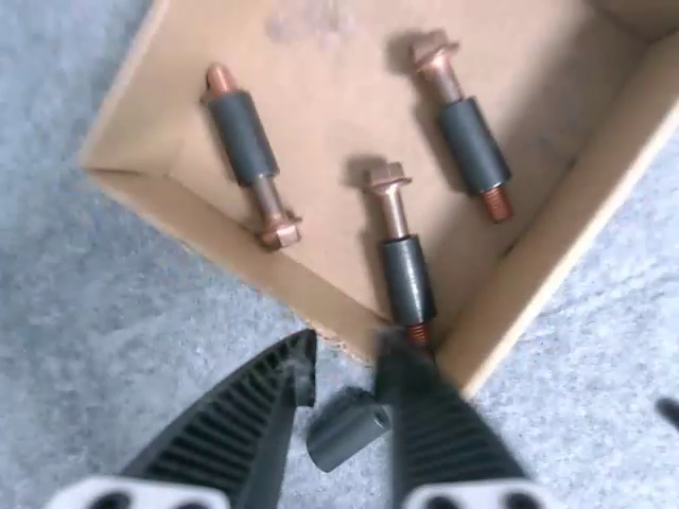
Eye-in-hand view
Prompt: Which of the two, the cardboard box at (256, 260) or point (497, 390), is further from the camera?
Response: Point (497, 390)

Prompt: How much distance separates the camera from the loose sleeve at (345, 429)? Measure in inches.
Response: 8.0 in

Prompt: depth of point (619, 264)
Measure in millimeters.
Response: 196 mm

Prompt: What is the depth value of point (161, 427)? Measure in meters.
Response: 0.224 m

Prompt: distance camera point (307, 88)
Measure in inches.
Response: 7.6 in

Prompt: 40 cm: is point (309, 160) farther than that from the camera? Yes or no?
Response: No

